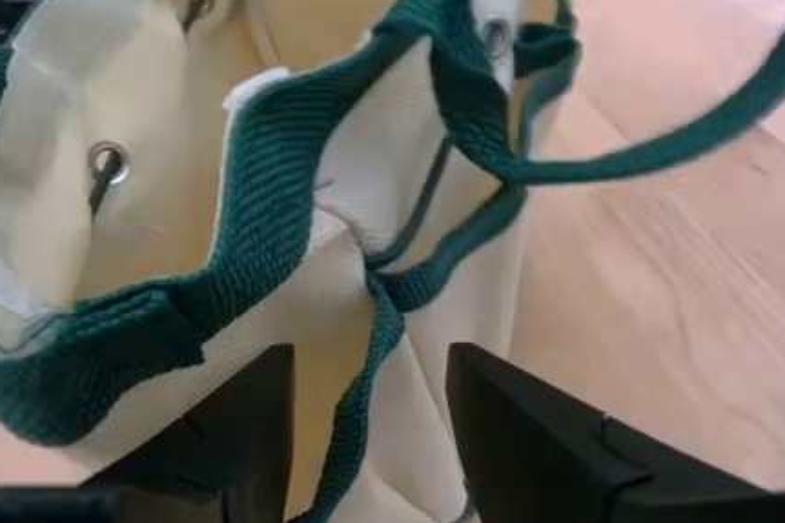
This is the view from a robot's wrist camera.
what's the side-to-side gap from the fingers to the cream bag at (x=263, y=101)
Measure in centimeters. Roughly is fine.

Left 2 cm.

